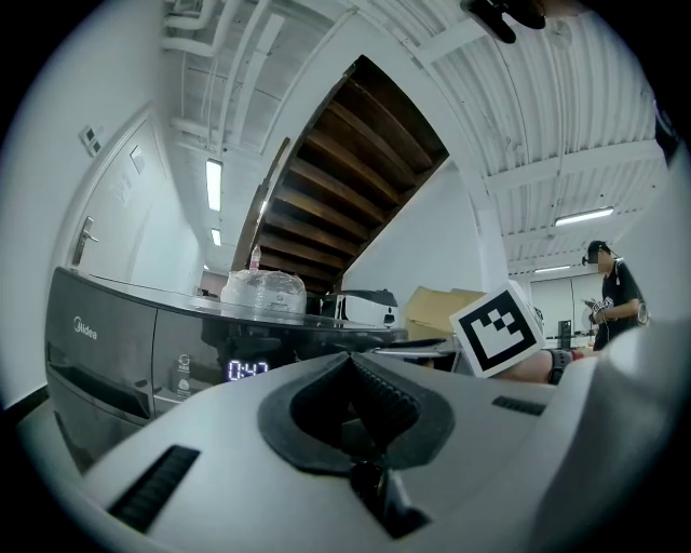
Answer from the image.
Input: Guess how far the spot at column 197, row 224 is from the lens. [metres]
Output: approximately 2.66 m
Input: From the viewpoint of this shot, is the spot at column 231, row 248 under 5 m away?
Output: yes
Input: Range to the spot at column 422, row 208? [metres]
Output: approximately 1.59 m
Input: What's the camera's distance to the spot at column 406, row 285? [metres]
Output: approximately 1.58 m
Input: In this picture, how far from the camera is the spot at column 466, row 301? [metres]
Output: approximately 0.69 m
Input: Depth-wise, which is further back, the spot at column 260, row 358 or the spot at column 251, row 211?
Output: the spot at column 251, row 211
